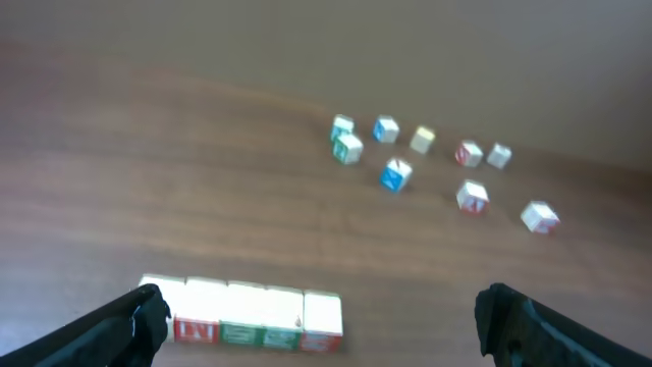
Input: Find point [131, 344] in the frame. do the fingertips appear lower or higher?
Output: Higher.
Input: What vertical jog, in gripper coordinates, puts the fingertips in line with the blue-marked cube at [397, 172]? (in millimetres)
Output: Down by 111 mm.
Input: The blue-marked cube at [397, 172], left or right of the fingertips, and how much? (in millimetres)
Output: Right by 96 mm.
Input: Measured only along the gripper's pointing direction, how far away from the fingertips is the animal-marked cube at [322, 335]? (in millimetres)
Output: 100 mm.
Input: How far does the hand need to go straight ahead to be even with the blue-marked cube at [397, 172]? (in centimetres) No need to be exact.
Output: 34 cm.
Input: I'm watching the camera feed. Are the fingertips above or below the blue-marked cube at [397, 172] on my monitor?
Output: Below.
